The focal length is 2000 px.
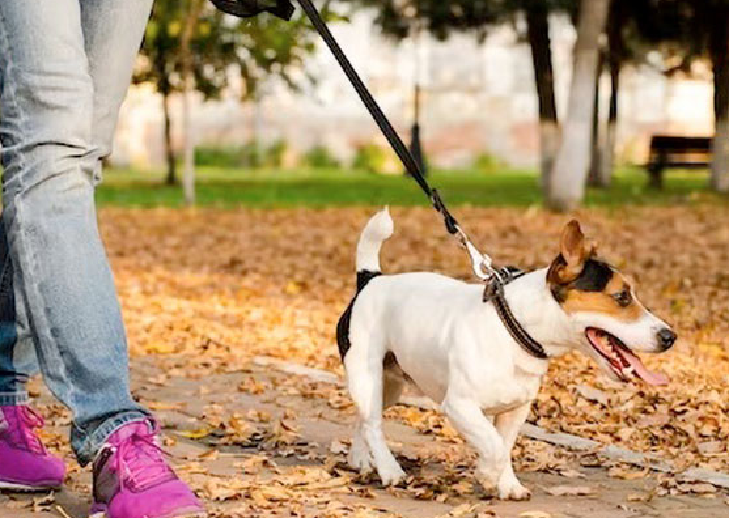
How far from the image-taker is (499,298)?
508 centimetres

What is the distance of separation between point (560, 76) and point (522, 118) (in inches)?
66.1

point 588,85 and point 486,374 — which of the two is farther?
point 588,85

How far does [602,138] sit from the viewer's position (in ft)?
111

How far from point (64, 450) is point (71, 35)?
6.03ft

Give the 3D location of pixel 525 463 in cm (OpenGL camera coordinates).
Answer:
(47, -60, -583)

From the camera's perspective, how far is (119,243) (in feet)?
57.5

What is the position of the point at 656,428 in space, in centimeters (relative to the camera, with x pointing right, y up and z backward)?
(98, -57, -668)

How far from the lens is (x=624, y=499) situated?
17.2 feet

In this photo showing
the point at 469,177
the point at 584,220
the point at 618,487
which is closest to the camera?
the point at 618,487

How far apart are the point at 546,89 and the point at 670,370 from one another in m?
21.1

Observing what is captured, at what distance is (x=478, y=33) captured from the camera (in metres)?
32.3

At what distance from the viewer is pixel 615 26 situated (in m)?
31.2

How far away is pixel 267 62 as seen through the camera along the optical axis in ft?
96.4

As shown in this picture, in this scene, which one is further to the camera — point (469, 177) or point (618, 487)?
point (469, 177)

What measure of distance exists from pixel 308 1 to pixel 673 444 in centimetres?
215

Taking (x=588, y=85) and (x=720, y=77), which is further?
(x=720, y=77)

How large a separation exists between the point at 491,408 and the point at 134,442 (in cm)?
102

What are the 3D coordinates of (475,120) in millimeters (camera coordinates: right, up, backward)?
(2762, 3428, -49596)

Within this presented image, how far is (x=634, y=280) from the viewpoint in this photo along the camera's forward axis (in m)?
12.9

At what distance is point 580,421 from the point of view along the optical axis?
6.83m

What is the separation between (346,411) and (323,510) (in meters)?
2.06

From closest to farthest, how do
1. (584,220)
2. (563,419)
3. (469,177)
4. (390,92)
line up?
1. (563,419)
2. (584,220)
3. (469,177)
4. (390,92)
